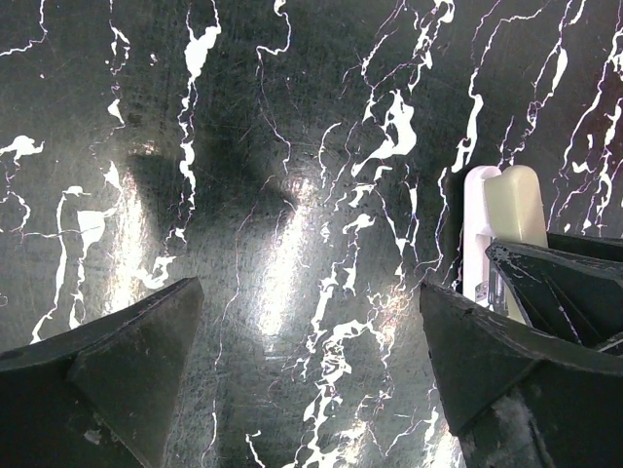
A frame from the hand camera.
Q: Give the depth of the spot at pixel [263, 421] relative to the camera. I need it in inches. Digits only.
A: 10.6
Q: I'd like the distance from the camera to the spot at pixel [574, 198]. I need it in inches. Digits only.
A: 11.7
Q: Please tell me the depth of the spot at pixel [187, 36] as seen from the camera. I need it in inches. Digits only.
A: 7.6
